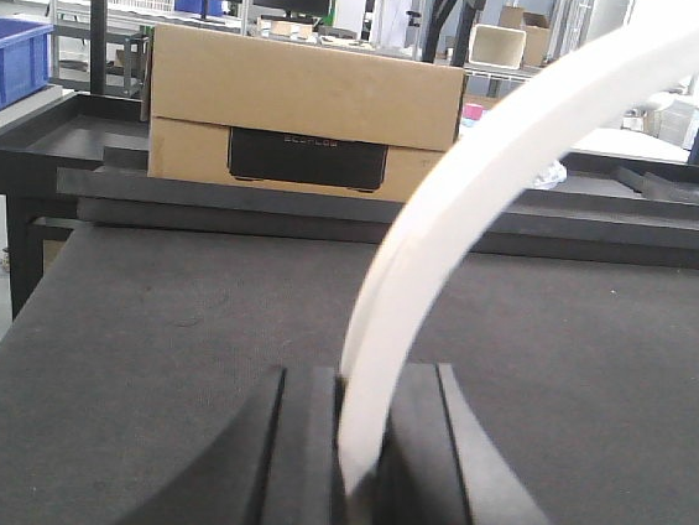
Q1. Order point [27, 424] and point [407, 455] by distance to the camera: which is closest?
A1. point [407, 455]

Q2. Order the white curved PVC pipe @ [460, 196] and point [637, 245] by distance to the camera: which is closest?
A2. white curved PVC pipe @ [460, 196]

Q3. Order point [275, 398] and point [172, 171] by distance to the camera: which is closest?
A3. point [275, 398]

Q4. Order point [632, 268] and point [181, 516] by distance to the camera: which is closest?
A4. point [181, 516]

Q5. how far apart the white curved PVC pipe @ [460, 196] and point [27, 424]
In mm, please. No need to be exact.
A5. 524

